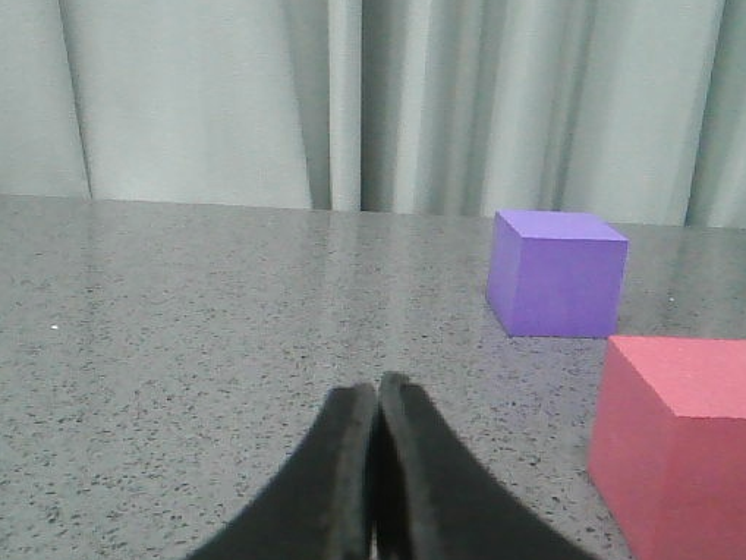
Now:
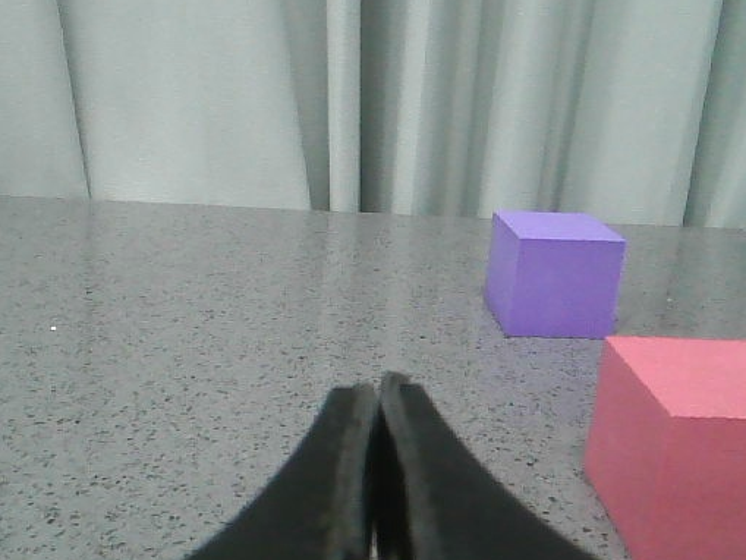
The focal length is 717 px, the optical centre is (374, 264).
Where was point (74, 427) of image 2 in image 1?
[75, 426]
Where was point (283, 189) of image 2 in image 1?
[284, 189]
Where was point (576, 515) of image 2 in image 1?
[580, 515]
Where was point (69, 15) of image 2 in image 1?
[70, 14]
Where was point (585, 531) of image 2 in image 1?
[589, 531]
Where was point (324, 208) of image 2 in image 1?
[325, 208]
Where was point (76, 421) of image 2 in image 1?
[78, 420]
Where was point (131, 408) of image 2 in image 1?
[132, 407]
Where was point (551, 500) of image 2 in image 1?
[554, 500]
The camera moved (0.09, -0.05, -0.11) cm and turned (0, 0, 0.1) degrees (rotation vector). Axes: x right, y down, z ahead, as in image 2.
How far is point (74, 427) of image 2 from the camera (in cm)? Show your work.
In image 1: (75, 426)
Lens distortion: small
Corrected for the turn = (75, 426) rotated by (0, 0, -0.1) degrees = (75, 427)
Disparity in x = 75 - 74 = 1 px, too small to triangulate
Depth ≈ 30.0 cm
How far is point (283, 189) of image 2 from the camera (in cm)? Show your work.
In image 1: (284, 189)
Lens distortion: small
Corrected for the turn = (284, 189) rotated by (0, 0, -0.1) degrees = (284, 189)
Disparity in x = 284 - 283 = 1 px, too small to triangulate
Depth ≈ 65.6 cm
